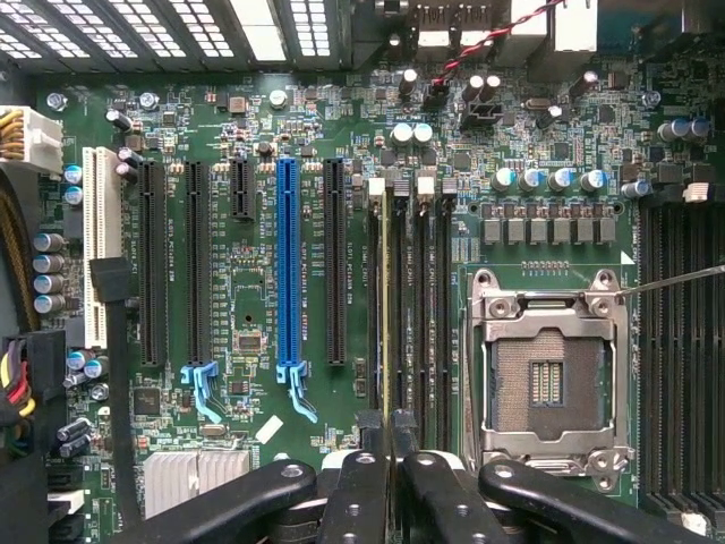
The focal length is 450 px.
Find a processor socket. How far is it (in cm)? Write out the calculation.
Pixel: (548, 381)
Edges: (478, 383), (627, 376)
Size in pixels = sqrt((627 - 478)^2 + (383 - 376)^2) = 149 px
True size ≈ 6.9 cm
Depth = focal length * true size / size in pixels = 450 * 6.9 / 149 = 20.8 cm
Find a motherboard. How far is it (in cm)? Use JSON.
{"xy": [238, 283], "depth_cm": 20.3}
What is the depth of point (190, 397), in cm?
20.3
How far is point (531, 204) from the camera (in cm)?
20.3
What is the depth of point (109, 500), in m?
0.20
